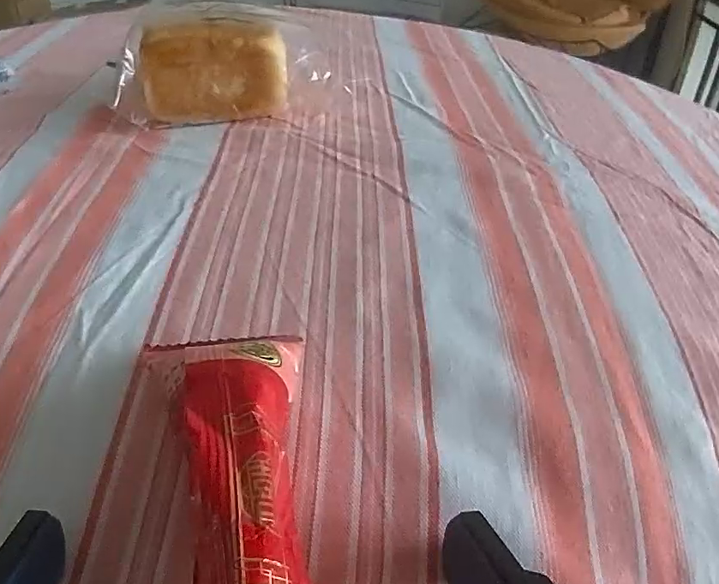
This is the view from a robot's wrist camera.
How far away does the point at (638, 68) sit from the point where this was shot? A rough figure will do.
214 cm.
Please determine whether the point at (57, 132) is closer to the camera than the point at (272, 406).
No.
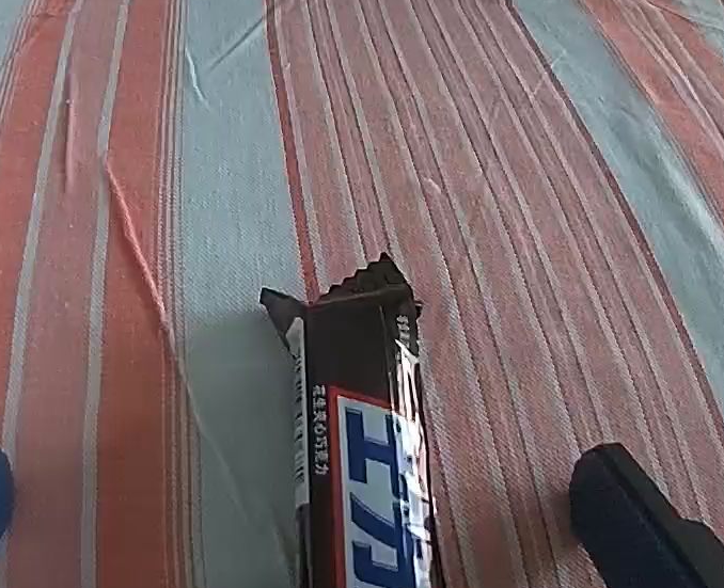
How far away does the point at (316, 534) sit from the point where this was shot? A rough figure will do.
9 cm.
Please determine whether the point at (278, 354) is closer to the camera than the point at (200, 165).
Yes.
